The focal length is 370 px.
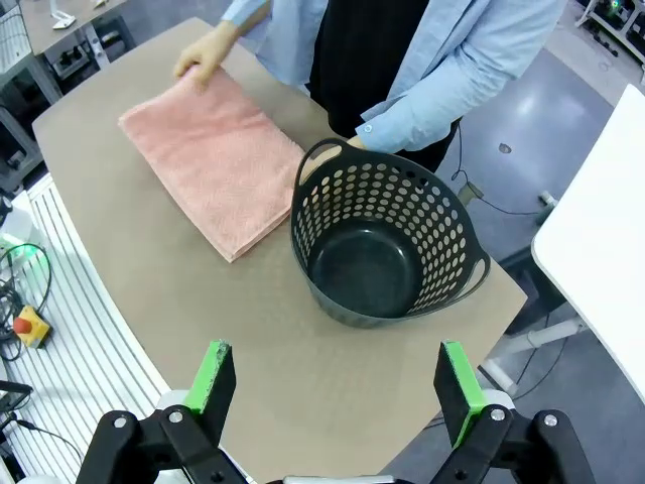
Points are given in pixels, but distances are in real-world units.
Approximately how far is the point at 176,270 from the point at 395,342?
41.2cm

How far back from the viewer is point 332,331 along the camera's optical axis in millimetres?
607

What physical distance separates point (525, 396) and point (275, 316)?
1.41 metres

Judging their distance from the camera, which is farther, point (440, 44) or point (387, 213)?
point (387, 213)

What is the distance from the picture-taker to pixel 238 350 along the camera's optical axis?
1.929ft

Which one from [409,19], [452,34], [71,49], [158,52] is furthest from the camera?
[71,49]

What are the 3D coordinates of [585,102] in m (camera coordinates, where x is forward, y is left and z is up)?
(2.235, -2.096, 1.170)

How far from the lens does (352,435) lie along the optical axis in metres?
0.54

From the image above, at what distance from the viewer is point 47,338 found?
0.70m

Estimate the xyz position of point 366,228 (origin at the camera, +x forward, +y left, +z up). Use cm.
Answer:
(66.5, -7.7, 3.6)

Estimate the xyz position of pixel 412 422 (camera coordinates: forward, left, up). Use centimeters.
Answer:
(55.4, -14.8, -29.4)

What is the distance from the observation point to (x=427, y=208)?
555mm

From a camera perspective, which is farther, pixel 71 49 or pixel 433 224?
pixel 71 49

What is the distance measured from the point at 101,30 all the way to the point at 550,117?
3126 millimetres

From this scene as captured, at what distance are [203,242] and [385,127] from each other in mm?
386

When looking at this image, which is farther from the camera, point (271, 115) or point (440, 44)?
point (271, 115)

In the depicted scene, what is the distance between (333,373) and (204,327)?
0.23 m

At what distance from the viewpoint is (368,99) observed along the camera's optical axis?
27.09 inches

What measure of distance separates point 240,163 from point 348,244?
262 millimetres

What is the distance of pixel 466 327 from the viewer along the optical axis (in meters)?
0.62

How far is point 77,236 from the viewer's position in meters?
0.80

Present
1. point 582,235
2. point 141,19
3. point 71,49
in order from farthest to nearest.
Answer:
point 141,19, point 71,49, point 582,235

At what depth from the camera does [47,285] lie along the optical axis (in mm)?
747
